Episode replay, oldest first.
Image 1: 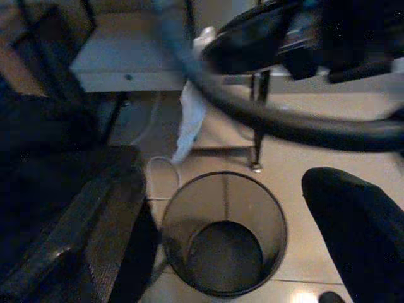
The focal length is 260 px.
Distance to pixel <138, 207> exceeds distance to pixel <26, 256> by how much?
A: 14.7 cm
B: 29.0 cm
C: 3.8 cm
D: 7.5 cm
C
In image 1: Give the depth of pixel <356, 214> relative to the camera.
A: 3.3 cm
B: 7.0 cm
B
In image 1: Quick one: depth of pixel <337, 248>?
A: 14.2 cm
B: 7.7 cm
B
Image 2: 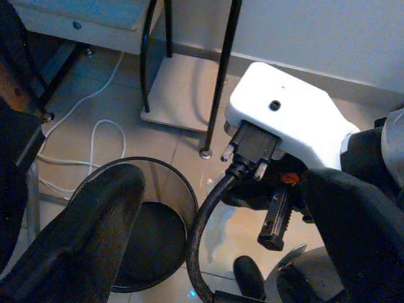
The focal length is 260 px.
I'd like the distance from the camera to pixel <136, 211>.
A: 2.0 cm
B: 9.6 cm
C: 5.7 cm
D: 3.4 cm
B
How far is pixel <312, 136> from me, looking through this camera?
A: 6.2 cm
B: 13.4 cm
B
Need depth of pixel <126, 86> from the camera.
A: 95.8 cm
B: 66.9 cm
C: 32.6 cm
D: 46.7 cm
A
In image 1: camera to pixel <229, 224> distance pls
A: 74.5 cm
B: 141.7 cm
A
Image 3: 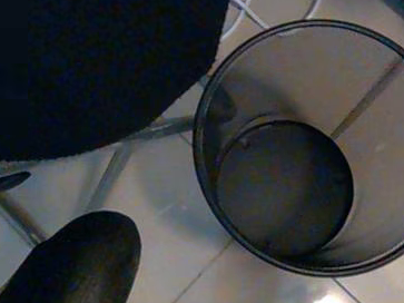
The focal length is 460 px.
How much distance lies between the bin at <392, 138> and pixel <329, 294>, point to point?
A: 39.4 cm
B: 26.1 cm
B
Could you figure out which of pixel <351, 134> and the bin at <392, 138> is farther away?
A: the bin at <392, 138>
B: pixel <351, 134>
B
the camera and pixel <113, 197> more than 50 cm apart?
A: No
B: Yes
B
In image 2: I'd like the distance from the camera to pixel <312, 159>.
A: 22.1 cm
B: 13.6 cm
B
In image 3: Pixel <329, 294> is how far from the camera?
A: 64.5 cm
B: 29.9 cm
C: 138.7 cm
A
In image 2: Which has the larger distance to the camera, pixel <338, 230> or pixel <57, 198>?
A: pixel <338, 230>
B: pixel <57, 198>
B
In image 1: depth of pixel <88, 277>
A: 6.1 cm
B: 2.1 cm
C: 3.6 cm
A
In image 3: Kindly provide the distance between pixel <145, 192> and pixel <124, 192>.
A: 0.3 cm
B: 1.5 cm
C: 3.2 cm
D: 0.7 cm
C
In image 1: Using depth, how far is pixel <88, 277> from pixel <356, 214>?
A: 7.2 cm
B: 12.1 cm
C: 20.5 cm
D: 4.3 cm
A
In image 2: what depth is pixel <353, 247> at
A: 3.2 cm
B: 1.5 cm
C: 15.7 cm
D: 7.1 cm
D
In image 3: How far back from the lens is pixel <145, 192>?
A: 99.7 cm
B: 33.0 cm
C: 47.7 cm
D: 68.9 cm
D
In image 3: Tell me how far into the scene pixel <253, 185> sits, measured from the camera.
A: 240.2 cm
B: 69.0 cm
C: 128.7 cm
B
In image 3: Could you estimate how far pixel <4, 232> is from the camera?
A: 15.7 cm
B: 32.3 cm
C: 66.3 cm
C
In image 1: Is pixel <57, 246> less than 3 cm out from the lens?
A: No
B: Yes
A
